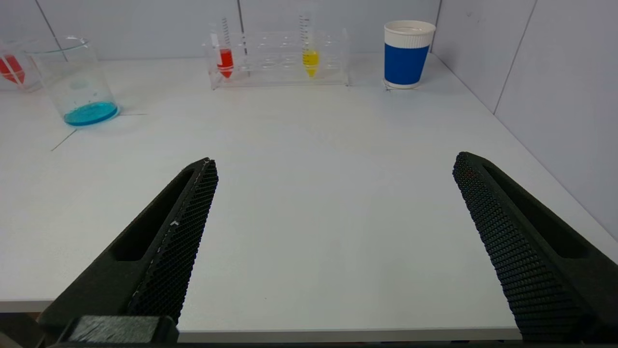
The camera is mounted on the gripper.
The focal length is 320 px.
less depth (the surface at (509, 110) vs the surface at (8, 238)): surface at (8, 238)
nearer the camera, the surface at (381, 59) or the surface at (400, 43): surface at (400, 43)
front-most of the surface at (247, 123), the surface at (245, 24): surface at (247, 123)
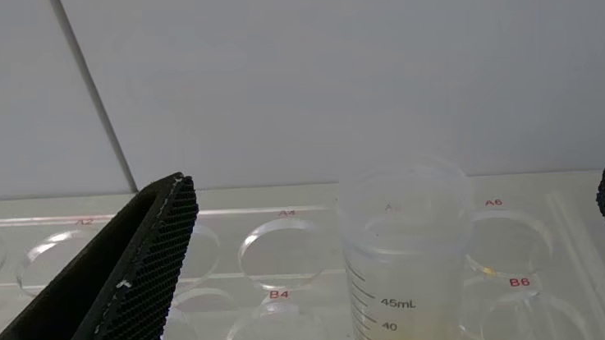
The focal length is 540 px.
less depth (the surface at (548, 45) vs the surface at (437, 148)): surface at (548, 45)
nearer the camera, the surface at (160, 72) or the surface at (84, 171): surface at (160, 72)
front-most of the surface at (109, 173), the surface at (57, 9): surface at (57, 9)
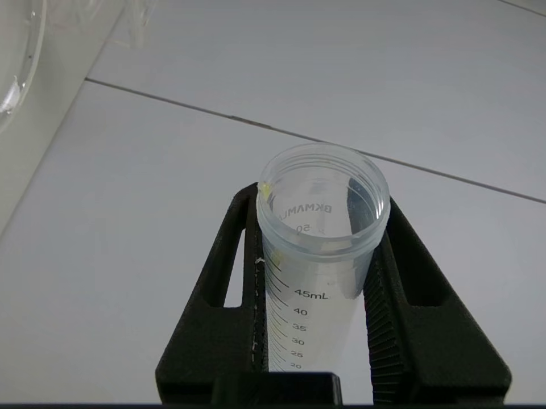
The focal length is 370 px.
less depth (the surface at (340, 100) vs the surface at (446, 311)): surface at (446, 311)
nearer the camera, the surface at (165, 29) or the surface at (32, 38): surface at (32, 38)
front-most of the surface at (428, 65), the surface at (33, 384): surface at (33, 384)
